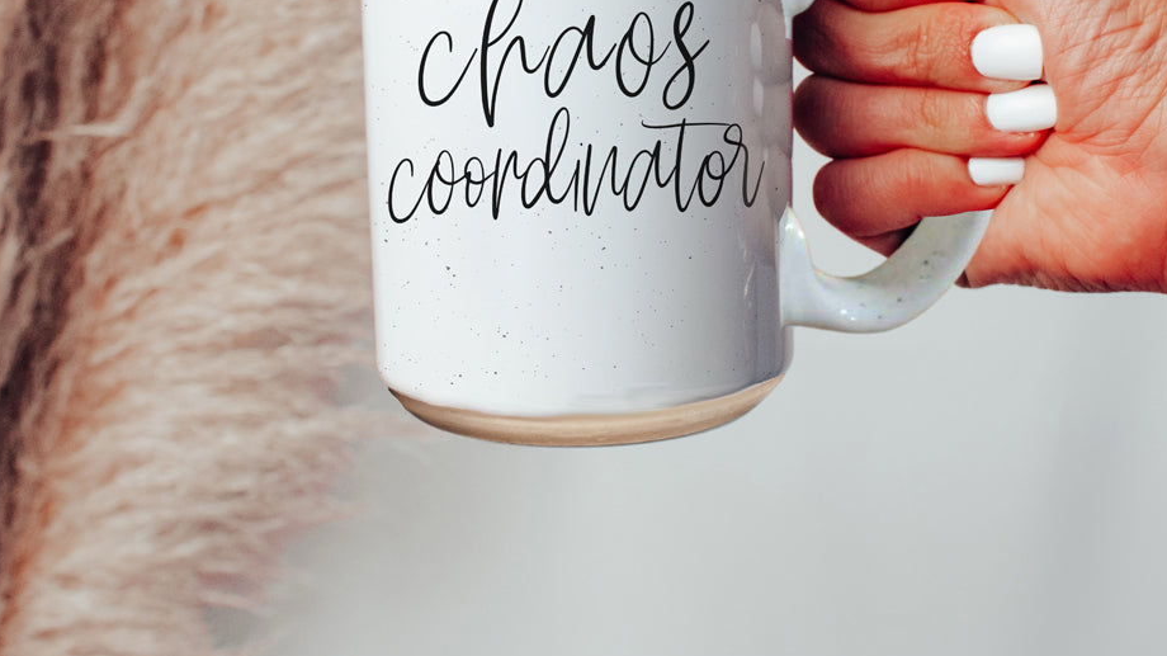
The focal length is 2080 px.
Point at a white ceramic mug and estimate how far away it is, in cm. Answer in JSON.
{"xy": [601, 118], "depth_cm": 36.8}
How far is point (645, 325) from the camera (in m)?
0.374
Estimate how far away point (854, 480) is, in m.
0.622
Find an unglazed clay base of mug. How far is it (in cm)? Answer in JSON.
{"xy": [590, 423], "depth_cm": 37.7}
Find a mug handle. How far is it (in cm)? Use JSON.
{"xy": [932, 236], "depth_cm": 42.5}
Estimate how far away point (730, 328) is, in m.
0.384
